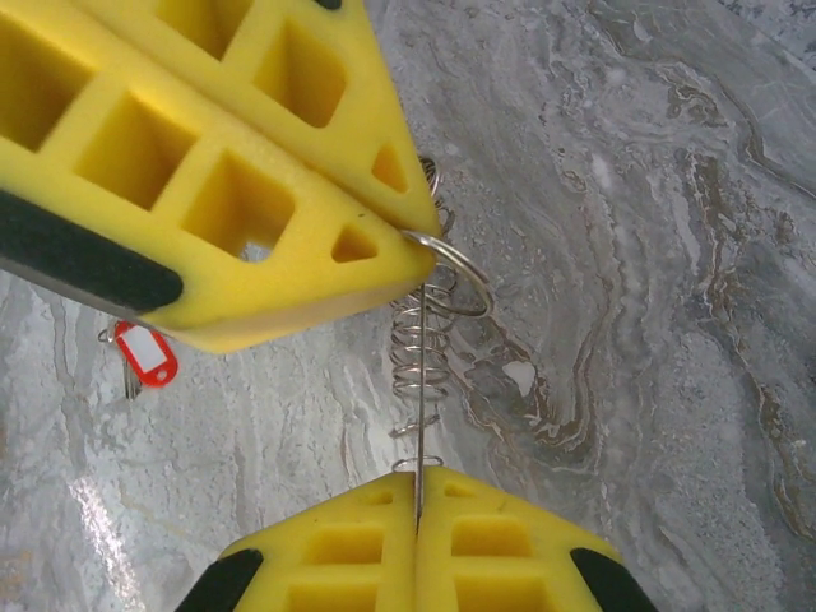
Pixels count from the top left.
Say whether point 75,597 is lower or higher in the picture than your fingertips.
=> lower
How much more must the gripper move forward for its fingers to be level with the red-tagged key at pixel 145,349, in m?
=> 0.182 meters
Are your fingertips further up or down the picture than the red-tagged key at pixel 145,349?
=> down
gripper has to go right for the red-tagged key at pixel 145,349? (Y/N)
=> N
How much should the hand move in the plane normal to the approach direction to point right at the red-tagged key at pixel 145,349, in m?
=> left 0.154 meters; down 0.074 meters
